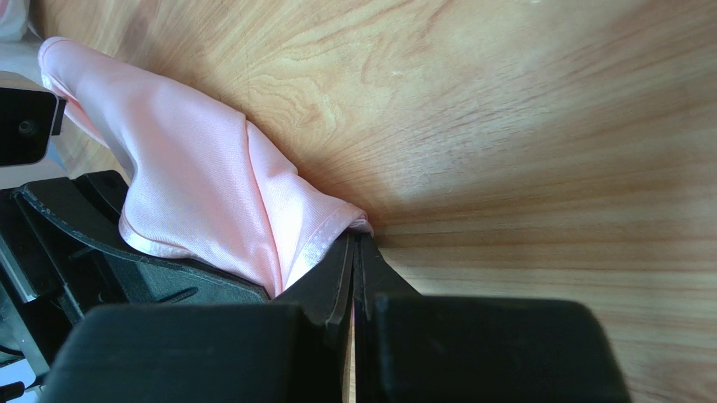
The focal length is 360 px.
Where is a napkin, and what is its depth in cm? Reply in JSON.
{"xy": [202, 193], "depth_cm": 17.1}
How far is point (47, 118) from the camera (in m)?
0.193
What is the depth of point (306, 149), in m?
0.159
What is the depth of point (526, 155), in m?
0.096
